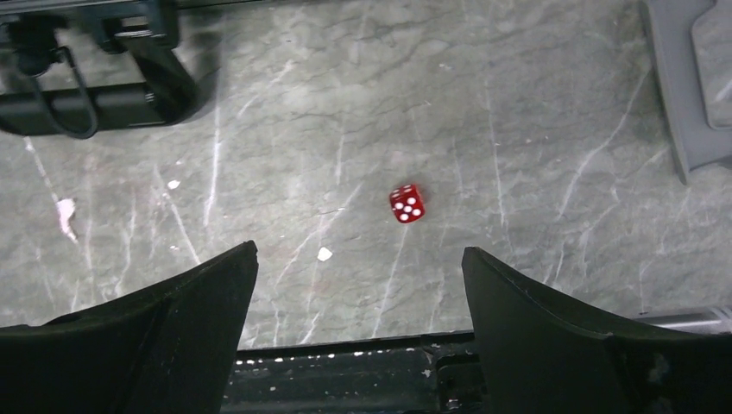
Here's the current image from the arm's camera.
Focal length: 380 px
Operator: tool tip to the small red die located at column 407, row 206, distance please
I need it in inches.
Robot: The gap is 2.9 inches.
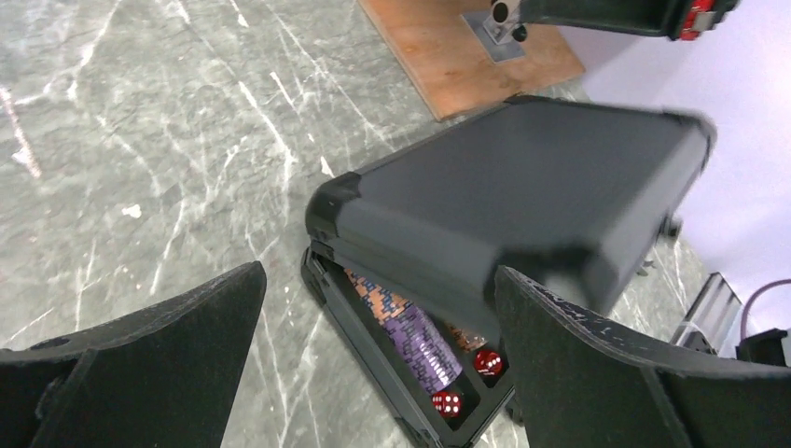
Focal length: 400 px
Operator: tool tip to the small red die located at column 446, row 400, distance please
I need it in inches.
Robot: The gap is 8.7 inches.
